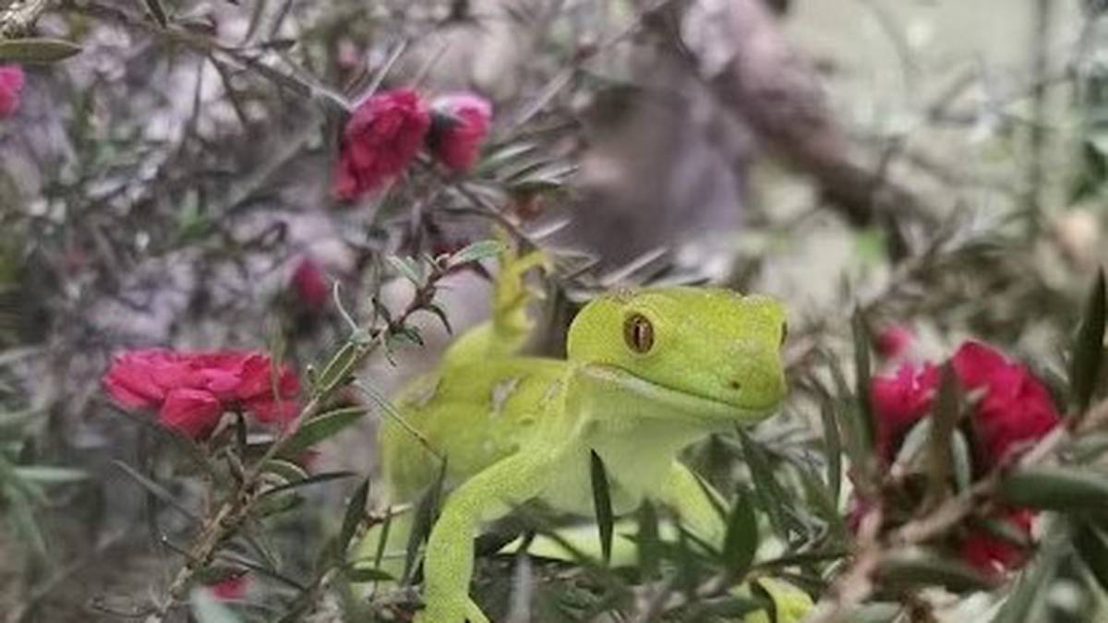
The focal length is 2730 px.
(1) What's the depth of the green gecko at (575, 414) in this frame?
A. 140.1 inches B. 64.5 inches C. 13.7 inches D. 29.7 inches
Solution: C
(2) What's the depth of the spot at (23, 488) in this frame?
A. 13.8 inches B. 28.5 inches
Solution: A
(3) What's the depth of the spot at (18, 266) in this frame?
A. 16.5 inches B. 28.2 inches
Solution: A
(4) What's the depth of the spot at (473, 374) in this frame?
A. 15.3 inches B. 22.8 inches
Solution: A
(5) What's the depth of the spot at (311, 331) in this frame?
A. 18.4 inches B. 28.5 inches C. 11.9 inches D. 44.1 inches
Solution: A
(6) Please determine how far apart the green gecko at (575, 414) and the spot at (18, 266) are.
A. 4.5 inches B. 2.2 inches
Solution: A
